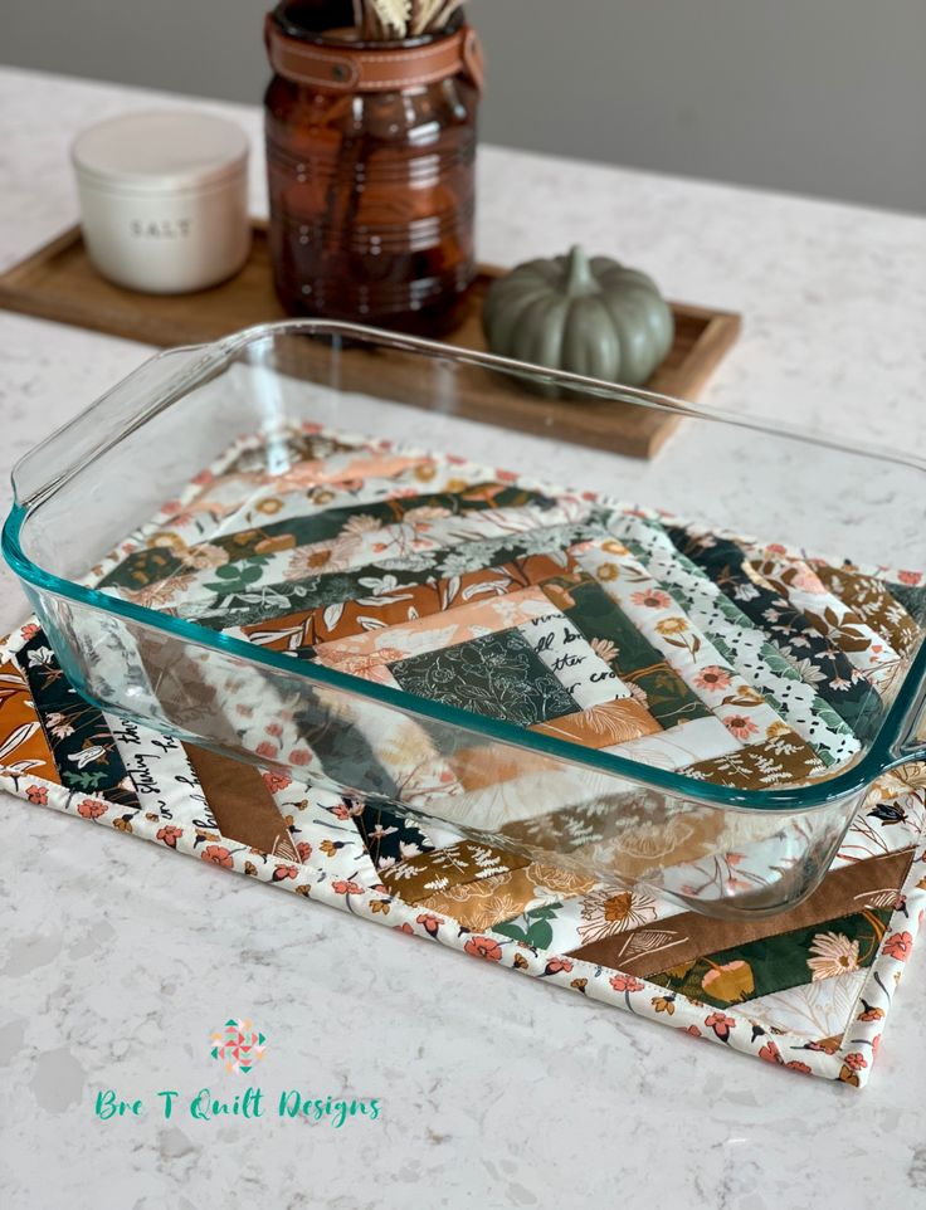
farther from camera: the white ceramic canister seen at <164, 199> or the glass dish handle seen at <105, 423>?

white ceramic canister

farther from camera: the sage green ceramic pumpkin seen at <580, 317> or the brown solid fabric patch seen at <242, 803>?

sage green ceramic pumpkin

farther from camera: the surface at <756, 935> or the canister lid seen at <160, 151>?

canister lid seen at <160, 151>

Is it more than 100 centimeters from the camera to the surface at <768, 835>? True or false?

False

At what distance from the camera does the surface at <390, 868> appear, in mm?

821

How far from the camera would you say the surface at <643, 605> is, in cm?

91.3

